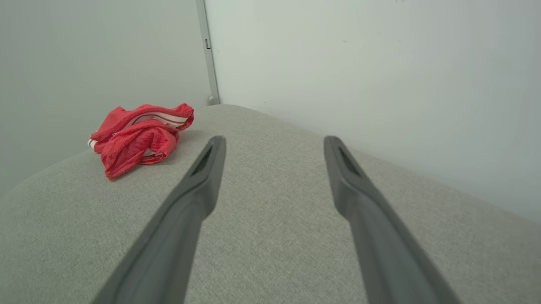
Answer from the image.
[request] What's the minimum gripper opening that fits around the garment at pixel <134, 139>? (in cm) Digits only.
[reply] 9.4
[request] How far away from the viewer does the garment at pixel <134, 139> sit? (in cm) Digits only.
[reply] 39.1
